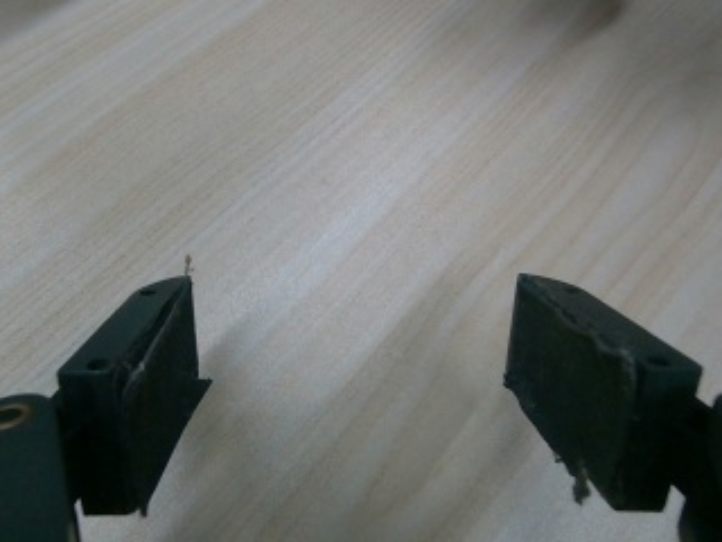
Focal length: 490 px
[request] the depth at the spot at (520,186)?
[reply] roughly 146 mm
[request] What distance is the spot at (691,443) from the camera at?
[reply] roughly 67 mm
[request] What distance separates the spot at (217,118) from the camera?
[reply] roughly 142 mm
[request] How far is the spot at (483,342) from where the picture was taken?
[reply] roughly 126 mm
[request] i need the depth for the spot at (353,46)
[reply] roughly 160 mm
[request] How far off is the spot at (650,208) from the spot at (520,186)?
[reply] roughly 38 mm
[request] At what distance from the camera does the spot at (650,208) appear?
[reply] roughly 149 mm
[request] how far is the spot at (691,443) from the spot at (217,118) in real life
[reply] roughly 132 mm
